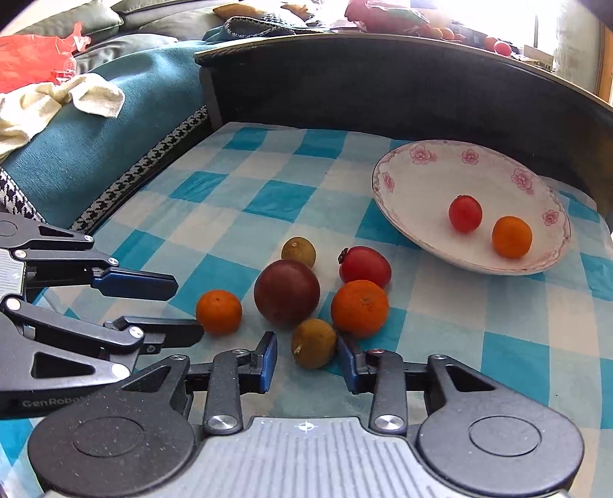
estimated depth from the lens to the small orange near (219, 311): 16.7 cm
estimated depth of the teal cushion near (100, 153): 25.1 cm
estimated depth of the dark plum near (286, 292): 15.9 cm
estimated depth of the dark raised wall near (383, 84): 25.9 cm
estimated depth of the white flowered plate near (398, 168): 23.9 cm
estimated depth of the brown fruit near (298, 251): 19.2 cm
